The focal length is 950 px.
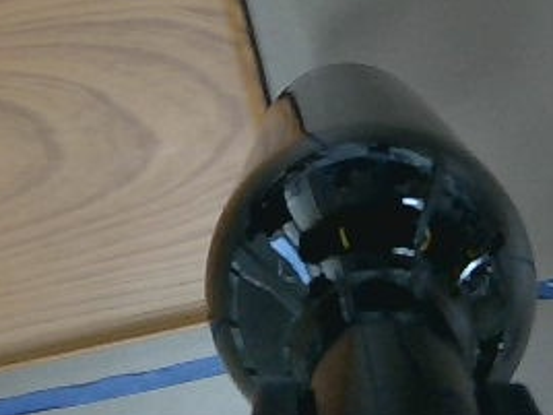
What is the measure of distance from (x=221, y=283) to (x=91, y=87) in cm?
27.4

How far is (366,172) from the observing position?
0.670ft

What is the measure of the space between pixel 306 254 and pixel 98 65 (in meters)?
0.29

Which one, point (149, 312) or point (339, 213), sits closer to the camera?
point (339, 213)

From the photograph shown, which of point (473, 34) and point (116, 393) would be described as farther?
point (116, 393)

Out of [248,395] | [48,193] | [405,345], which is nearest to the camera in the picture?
[405,345]

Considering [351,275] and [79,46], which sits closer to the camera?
[351,275]

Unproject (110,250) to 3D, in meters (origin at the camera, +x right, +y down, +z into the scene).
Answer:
(-0.081, 0.021, 0.479)

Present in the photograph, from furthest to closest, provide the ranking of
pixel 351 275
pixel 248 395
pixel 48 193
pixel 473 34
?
pixel 48 193
pixel 473 34
pixel 248 395
pixel 351 275

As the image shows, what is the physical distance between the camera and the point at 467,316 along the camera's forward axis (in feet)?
0.64

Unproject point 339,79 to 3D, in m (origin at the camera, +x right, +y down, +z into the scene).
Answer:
(0.019, -0.038, 0.284)

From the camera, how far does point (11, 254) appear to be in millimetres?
484

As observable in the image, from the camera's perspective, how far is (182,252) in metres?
0.47

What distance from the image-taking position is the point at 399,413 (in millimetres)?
137

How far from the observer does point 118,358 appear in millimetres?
492

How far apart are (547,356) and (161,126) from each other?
0.22 m

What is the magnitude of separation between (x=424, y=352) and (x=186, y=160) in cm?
31.9

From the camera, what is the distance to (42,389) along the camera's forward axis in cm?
49.8

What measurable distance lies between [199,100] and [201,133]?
0.63 inches

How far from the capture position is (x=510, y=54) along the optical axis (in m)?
0.45

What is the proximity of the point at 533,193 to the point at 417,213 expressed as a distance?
0.28m

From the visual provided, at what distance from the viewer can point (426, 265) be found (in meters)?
0.19

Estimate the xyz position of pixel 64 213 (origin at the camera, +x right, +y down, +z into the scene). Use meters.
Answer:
(-0.104, 0.002, 0.477)
